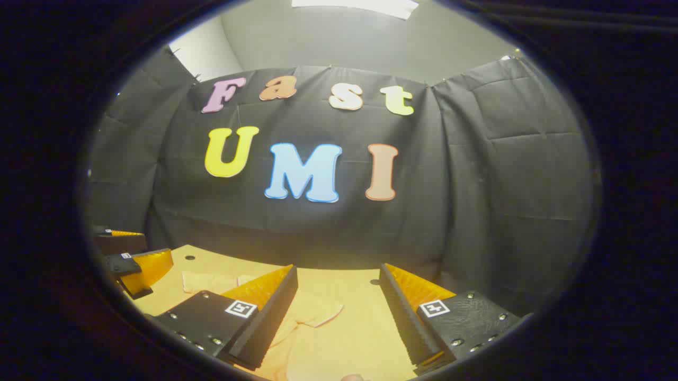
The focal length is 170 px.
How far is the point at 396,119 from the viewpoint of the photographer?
80.3 cm

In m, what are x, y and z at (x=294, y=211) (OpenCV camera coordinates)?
(-0.208, 0.085, 0.750)

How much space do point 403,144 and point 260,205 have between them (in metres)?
0.788

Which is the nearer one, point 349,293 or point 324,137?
point 349,293

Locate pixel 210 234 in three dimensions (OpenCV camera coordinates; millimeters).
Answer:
(-675, 235, 665)

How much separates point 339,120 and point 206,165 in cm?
77.0

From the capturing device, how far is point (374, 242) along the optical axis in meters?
0.772

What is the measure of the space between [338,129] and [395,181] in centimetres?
40.8

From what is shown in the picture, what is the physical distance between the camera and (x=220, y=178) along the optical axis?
70.6cm

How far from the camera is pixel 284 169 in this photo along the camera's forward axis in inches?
29.99

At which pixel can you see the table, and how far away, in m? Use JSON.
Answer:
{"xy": [349, 296], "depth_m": 0.483}

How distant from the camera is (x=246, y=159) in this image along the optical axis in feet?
2.410

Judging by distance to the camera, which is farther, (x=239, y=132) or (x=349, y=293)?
(x=239, y=132)

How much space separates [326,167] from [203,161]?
701 mm

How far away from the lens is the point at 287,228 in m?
0.738

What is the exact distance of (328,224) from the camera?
0.761 m

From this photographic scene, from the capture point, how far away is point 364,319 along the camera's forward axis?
35.2 centimetres
